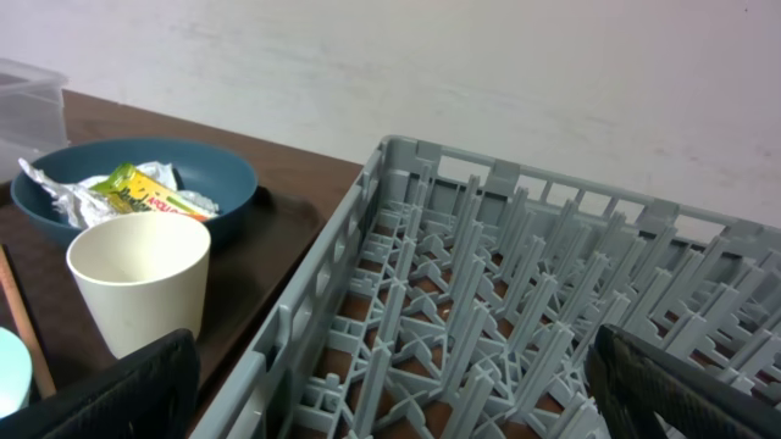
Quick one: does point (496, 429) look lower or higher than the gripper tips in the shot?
lower

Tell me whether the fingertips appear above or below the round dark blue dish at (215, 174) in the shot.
below

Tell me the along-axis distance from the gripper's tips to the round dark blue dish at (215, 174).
roughly 0.367 m

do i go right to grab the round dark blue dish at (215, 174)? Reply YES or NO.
NO

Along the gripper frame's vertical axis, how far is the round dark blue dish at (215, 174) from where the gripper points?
0.075 m down

